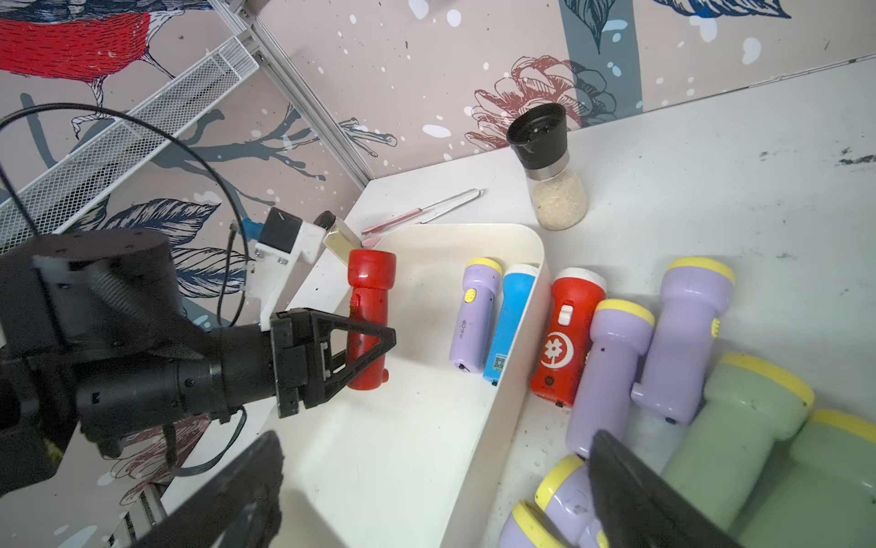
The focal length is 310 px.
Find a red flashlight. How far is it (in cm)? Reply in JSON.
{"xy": [579, 286], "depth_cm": 28.7}
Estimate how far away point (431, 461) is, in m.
0.304
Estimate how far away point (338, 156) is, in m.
0.798
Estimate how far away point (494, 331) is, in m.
0.337
